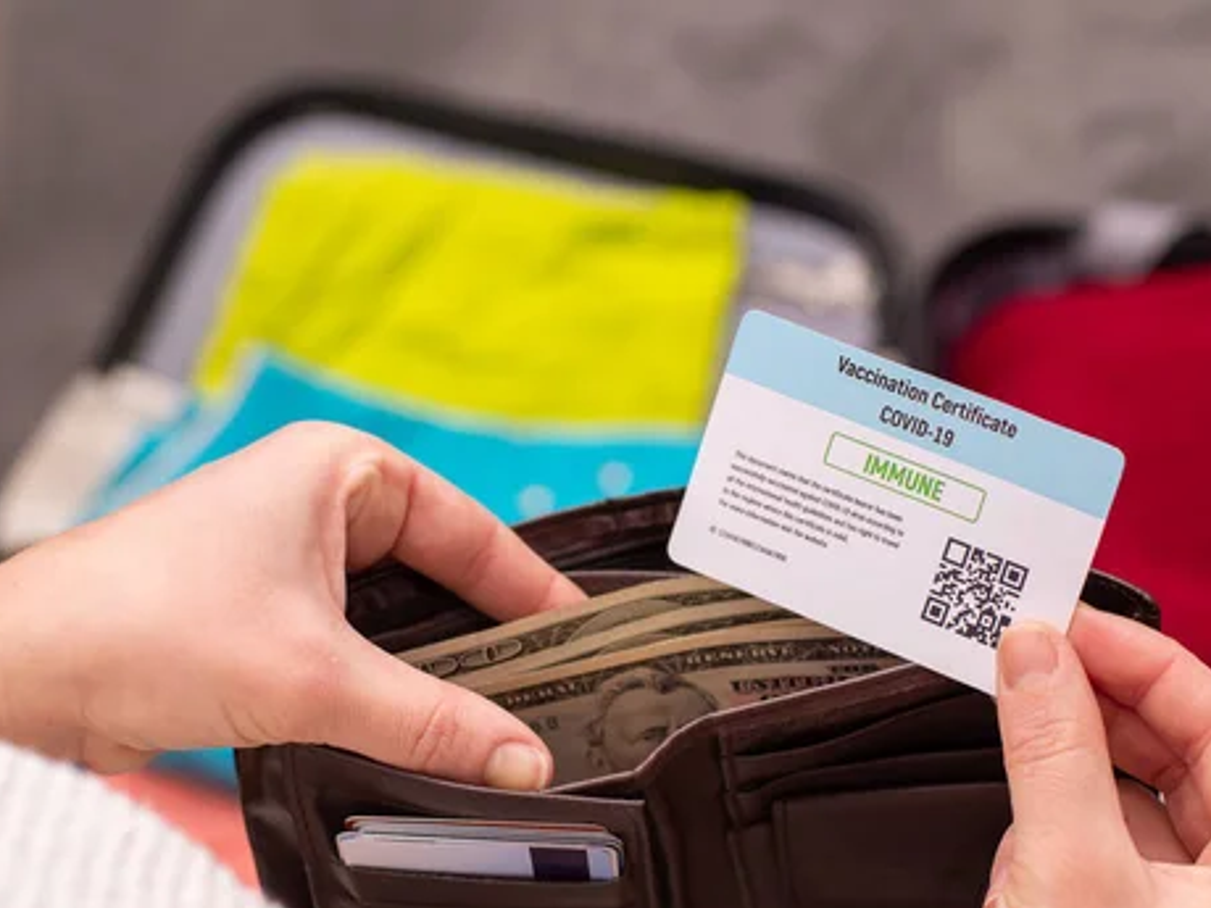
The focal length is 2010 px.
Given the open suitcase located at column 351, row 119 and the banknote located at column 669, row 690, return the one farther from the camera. The open suitcase
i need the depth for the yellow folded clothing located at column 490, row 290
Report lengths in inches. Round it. 34 inches
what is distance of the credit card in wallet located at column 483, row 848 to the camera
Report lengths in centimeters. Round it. 56 centimeters
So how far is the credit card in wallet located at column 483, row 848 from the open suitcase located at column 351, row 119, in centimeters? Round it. 48 centimeters
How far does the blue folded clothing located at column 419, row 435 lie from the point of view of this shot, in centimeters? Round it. 80 centimeters
